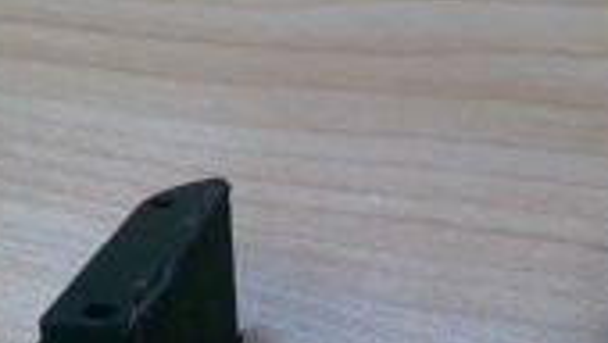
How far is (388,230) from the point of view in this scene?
0.386 feet

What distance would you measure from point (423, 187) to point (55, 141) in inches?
2.43

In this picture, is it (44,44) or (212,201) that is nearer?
(212,201)

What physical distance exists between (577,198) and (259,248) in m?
0.050

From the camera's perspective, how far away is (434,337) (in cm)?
10.5

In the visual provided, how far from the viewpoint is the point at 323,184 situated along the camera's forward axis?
0.125 metres

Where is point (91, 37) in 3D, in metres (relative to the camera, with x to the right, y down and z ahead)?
(-0.040, -0.025, 0.154)

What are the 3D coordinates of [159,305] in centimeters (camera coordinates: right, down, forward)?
(-1.3, 1.2, 7.0)

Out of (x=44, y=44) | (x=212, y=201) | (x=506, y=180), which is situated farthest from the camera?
(x=44, y=44)

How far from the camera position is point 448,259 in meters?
0.113

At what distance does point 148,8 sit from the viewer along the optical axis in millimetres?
158

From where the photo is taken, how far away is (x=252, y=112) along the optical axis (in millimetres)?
137

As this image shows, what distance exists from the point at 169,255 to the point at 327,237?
1.76 inches

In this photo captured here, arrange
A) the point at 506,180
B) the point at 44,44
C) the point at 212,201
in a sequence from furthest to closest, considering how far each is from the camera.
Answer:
the point at 44,44 > the point at 506,180 > the point at 212,201

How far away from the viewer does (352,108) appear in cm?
13.6

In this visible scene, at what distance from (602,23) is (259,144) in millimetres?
72

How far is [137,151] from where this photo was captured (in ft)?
0.434

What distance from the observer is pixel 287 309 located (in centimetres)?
11.0

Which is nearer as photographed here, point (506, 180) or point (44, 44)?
point (506, 180)

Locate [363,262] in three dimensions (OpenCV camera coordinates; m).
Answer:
(0.009, 0.014, 0.114)

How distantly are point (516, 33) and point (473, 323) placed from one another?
65 mm

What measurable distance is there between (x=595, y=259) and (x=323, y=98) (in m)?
0.054
